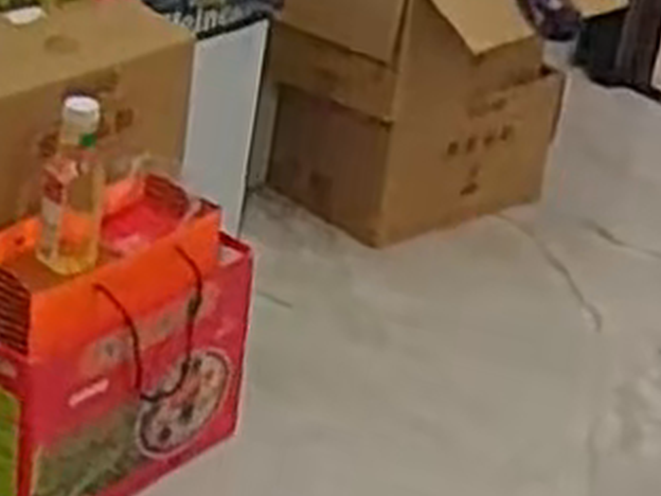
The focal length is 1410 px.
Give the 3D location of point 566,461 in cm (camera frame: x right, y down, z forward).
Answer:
(29.9, 27.5, 192.8)

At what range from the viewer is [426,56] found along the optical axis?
2.248 m

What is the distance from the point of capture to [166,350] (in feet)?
5.520

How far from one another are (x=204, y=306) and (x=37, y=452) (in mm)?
284

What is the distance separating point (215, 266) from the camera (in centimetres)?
172.0

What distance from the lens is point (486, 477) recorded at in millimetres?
1869

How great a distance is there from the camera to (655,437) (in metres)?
2.091

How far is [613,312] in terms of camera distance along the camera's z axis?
89.86 inches

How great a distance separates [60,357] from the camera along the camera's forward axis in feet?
5.015

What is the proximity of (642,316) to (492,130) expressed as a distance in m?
0.399

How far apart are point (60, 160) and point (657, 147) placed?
1.387m

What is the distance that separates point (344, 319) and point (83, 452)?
816mm

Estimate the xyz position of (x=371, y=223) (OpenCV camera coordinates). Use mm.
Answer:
(65, -42, 2413)

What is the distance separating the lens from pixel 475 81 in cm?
232.8

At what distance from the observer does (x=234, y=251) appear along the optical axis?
1751 mm

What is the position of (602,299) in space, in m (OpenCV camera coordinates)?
(0.411, 0.078, 2.291)
